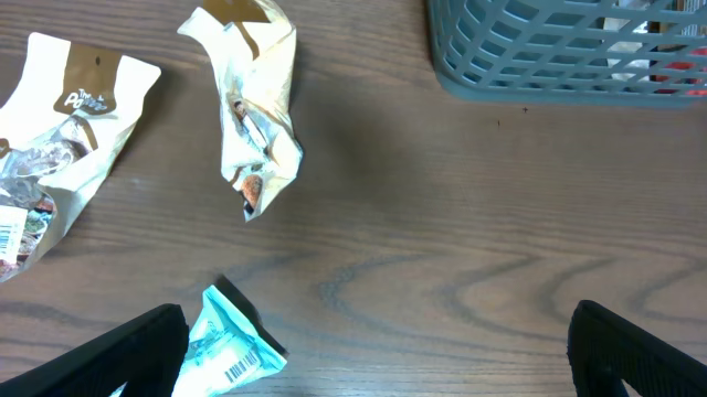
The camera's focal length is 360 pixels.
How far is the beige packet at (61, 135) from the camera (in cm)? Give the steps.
True size ≈ 20.5 cm
Edge pixels: (4, 280), (96, 49)
Size in pixels = √((96 - 4)² + (280 - 49)²) = 249 px
Depth = focal length · true size / size in pixels = 360 · 20.5 / 249 = 29.6 cm
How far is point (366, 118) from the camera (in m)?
0.366
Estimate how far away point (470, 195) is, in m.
0.356
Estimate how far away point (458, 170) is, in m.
0.362
